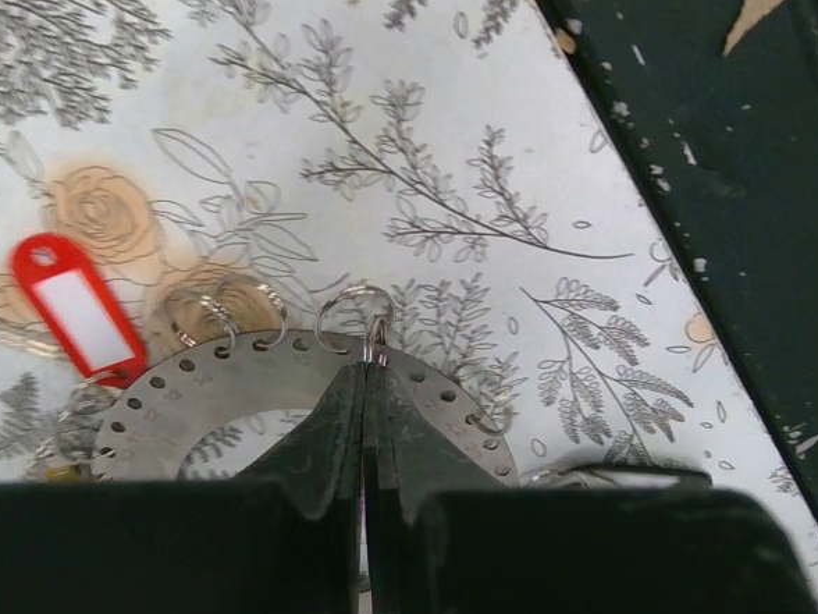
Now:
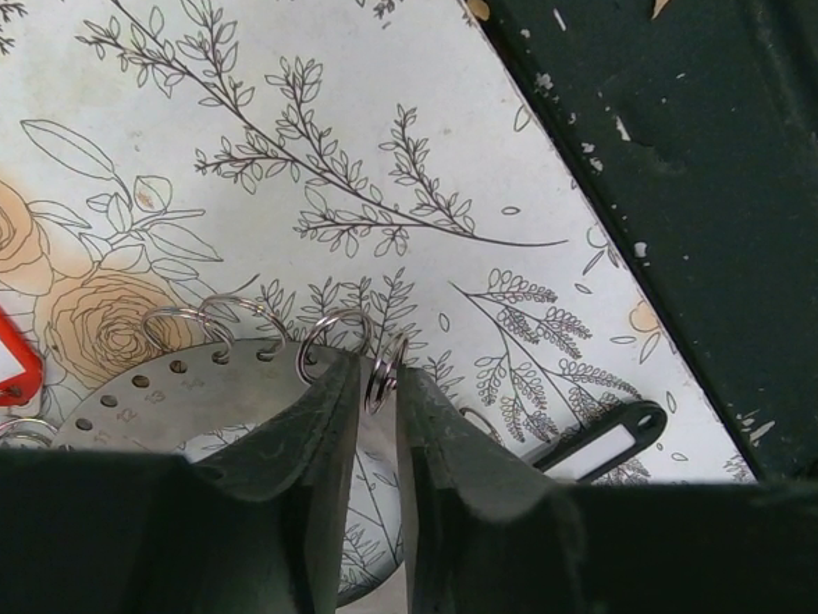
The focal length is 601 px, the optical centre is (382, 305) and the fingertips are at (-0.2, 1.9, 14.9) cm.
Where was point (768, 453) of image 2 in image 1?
[813, 466]
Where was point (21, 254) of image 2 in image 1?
[139, 247]
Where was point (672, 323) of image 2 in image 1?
[726, 335]
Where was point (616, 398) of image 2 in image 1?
[669, 405]
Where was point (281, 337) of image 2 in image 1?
[364, 333]
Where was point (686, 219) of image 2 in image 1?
[744, 238]
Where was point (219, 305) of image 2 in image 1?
[309, 301]
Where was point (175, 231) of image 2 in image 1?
[277, 232]
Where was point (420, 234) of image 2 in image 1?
[498, 243]
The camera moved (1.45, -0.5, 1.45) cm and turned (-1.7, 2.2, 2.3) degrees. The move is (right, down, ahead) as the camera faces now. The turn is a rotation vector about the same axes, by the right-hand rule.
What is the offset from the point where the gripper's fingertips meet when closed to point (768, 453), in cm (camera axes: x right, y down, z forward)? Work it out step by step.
Same point in image 1: (813, 466)
Lens distortion: small
With the camera's turn undone = (813, 466) rotated by (1.7, -2.2, -2.3) degrees = (782, 427)
Disparity in y = 427 - 453 = -26 px
Pixels from centre = 427 - 305 = 122 px
Depth = (focal length * move down - pixels from centre * move ahead) / disparity = (601 * (-0.5) - 122 * 1.45) / (-26) = (-300.5 - 176.9) / (-26) = -477.4 / (-26) = 18.4 cm
Right of the camera: about 12.0 cm
Down from the camera: about 4.6 cm
From the fingertips = (right, down, depth) - fingertips = (12.0, 4.6, 18.4) - (-0.2, 1.9, 14.9) = (12.2, 2.7, 3.5) cm
Would closing now pinch that exact spot? no
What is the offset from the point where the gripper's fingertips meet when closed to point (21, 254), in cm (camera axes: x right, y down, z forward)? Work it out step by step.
Same point in image 1: (139, 247)
Lens distortion: small
With the camera's turn undone = (139, 247) rotated by (1.7, -2.2, -2.3) degrees = (108, 238)
Disparity in x = 108 - 21 = 87 px
Pixels from centre = 108 - 382 = -274 px
Depth = (focal length * move right - pixels from centre * move ahead) / disparity = (601 * 1.45 - (-274) * 1.45) / 87 = (871.45 - (-397.3)) / 87 = 1268.75 / 87 = 14.6 cm
Right of the camera = (x - centre x) * depth / focal length = (21 - 382) * 14.6 / 601 = -8.8 cm
Down from the camera = (y - centre y) * depth / focal length = (254 - 305) * 14.6 / 601 = -1.2 cm
From the fingertips = (right, down, depth) - fingertips = (-8.8, -1.2, 14.6) - (-0.2, 1.9, 14.9) = (-8.6, -3.1, -0.3) cm
Would closing now pinch that exact spot? no
